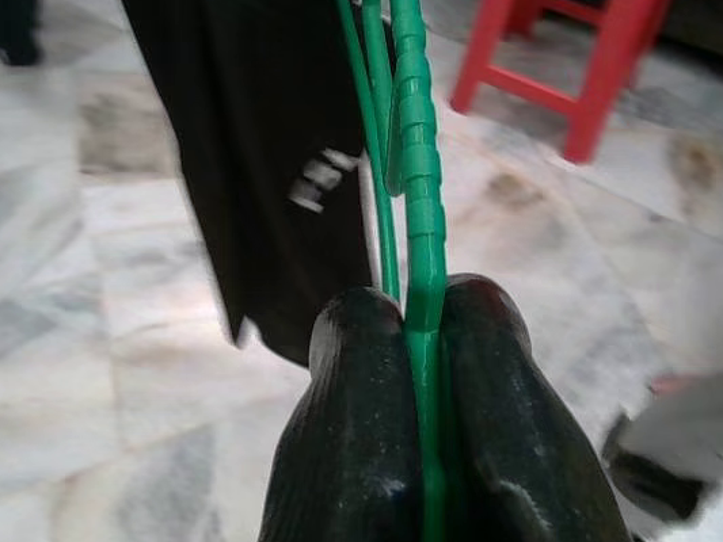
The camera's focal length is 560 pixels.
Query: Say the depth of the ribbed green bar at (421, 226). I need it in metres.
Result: 0.081
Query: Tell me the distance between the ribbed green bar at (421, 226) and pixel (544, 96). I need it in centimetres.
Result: 114.9
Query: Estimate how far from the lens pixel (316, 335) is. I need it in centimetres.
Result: 8.3
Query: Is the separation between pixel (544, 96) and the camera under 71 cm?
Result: No
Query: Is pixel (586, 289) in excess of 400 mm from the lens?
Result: Yes
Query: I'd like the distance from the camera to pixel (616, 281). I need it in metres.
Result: 0.994
